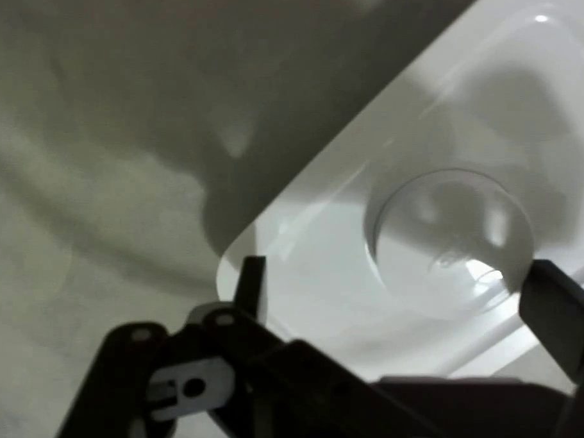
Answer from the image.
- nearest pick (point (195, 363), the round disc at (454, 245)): Point (195, 363).
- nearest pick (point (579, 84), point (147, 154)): Point (579, 84).
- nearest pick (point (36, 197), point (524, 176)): Point (524, 176).
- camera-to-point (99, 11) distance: 17.8 centimetres.
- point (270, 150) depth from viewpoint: 19.1 centimetres.
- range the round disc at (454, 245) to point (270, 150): 8.0 centimetres.
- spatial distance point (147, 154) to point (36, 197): 5.7 centimetres.
